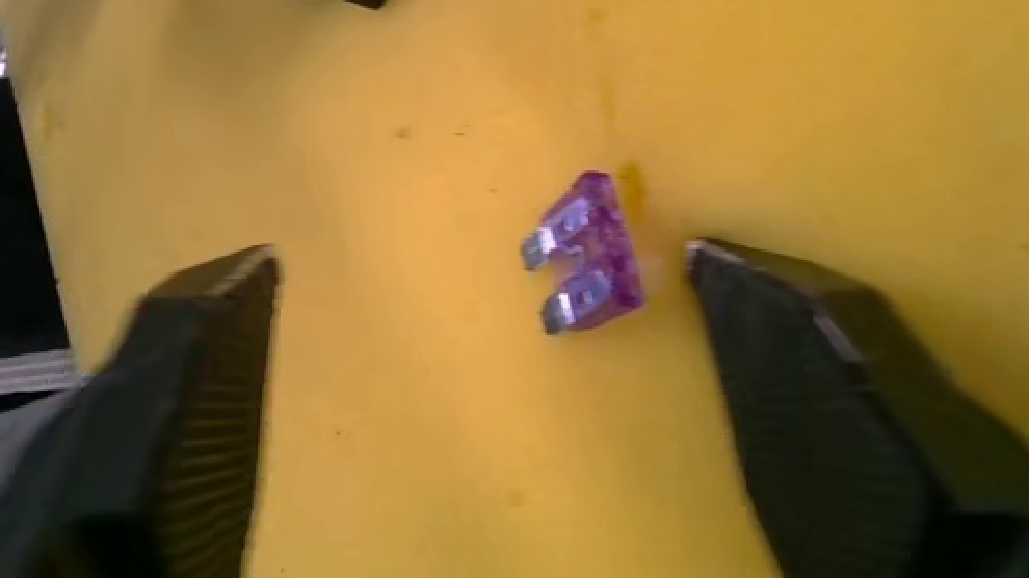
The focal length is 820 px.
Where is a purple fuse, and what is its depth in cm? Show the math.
Pixel: (583, 233)
Edges: (563, 199), (599, 325)
Size in pixels = sqrt((599 - 563)**2 + (325 - 199)**2) = 131 px
True size ~ 1.7 cm
Distance = focal length * true size / size in pixels = 820 * 1.7 / 131 = 10.6 cm
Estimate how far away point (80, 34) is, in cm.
28.5
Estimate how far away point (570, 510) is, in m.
0.107
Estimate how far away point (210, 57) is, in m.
0.201
